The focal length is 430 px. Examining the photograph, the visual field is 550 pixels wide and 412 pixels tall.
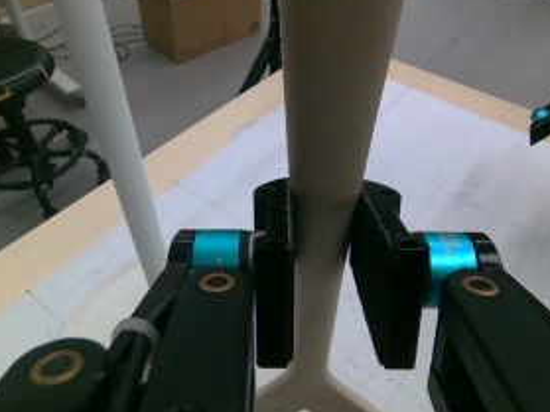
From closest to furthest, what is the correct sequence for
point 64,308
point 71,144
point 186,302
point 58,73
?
point 186,302
point 64,308
point 71,144
point 58,73

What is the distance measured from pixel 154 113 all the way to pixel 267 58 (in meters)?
0.520

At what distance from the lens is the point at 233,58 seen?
2055 millimetres

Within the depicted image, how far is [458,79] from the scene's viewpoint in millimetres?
2008

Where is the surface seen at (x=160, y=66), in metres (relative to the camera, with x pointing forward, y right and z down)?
(1.986, -0.533, -0.654)

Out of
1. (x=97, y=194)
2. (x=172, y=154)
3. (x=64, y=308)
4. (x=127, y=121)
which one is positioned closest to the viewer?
(x=127, y=121)

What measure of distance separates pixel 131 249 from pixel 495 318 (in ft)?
1.462

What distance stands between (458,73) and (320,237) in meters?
2.235

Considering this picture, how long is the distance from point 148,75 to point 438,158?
164.1cm

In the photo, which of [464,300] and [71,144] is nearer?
[464,300]

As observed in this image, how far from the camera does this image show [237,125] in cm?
62.9

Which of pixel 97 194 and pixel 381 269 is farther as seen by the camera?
pixel 97 194

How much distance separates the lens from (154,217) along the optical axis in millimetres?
271

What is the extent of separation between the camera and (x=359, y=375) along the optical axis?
380 mm

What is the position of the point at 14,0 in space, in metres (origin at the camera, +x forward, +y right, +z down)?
(1.733, -1.064, -0.839)

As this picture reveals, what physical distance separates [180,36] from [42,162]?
90.3 cm

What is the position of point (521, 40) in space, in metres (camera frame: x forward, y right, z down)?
(2.305, 1.363, -0.917)

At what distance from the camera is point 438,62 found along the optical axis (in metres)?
2.117

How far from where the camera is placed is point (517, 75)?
204.6 centimetres

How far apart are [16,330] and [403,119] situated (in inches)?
21.83

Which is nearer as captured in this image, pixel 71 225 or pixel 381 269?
pixel 381 269

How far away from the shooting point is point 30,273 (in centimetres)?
45.7

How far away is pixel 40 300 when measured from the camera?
1.374ft
